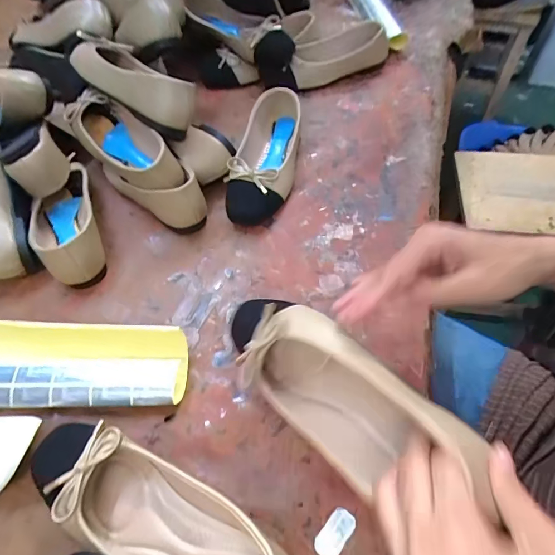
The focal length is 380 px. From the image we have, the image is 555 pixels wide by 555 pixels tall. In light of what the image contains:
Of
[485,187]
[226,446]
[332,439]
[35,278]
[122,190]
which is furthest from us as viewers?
[485,187]

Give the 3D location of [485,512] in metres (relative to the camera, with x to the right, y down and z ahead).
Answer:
(0.102, 0.115, 0.185)

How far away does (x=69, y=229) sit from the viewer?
19.87 inches

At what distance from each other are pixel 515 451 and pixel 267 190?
15.73 inches

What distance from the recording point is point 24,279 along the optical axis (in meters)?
0.47

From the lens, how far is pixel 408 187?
52.9 centimetres

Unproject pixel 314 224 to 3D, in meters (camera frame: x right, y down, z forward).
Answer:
(0.049, -0.070, 0.500)

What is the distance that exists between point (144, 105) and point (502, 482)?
0.54m

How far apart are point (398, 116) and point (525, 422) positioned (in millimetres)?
471

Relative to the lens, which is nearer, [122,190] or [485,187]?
[122,190]

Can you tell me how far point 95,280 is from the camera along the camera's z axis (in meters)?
0.46

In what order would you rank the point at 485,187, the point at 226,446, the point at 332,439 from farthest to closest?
1. the point at 485,187
2. the point at 226,446
3. the point at 332,439

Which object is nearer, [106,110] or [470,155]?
[106,110]

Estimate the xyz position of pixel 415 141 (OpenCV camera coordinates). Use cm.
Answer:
(20.9, -20.7, 57.2)

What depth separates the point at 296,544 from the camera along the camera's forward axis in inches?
12.24

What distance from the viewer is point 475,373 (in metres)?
0.47

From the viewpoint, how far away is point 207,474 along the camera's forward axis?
0.34m

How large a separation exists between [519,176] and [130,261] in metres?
0.79

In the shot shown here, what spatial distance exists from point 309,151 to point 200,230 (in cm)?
21.8

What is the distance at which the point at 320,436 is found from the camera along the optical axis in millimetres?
285

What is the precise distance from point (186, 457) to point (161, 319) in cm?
15.5

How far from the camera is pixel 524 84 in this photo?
1671mm

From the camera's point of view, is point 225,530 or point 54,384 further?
point 54,384
